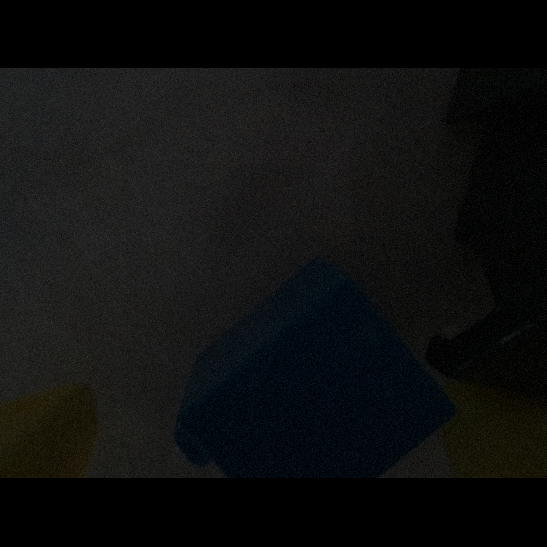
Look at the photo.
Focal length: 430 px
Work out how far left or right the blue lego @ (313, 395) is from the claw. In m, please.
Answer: 0.008 metres right
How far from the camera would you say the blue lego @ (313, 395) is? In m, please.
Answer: 0.071 metres
